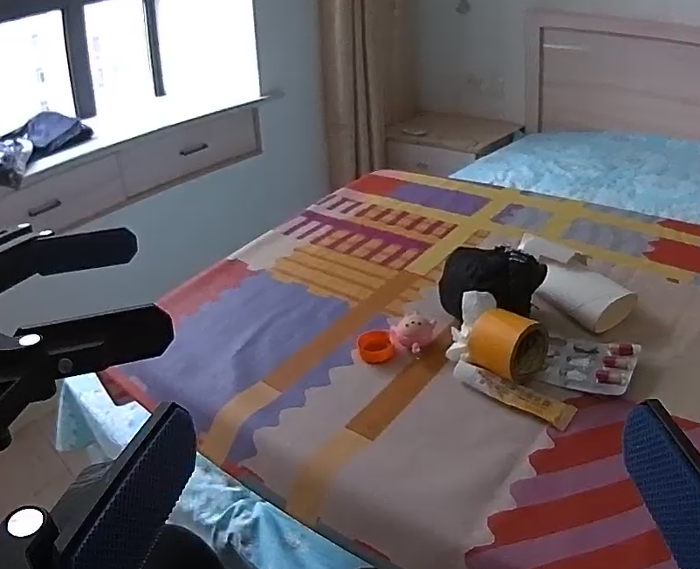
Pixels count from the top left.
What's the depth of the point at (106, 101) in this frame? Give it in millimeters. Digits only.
2055
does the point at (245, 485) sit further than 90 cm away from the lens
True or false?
False
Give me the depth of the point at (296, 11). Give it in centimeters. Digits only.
181.0
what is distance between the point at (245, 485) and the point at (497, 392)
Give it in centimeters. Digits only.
19.2
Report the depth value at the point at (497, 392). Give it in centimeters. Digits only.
36.6
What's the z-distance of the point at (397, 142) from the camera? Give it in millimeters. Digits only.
2167
